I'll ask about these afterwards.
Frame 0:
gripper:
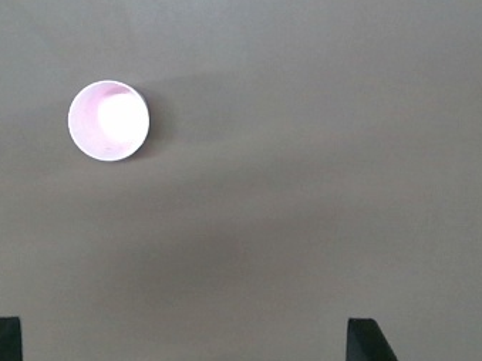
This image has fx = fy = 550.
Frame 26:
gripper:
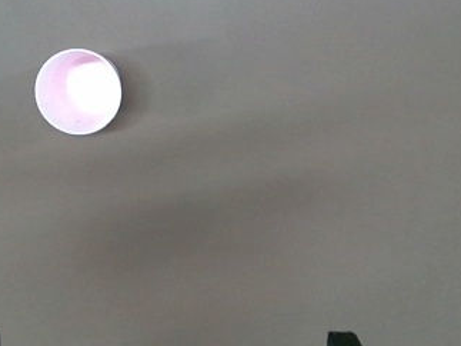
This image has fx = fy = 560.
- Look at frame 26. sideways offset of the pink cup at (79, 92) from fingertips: left 11 cm
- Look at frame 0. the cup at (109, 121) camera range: 60 cm
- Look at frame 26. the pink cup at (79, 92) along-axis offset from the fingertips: 41 cm
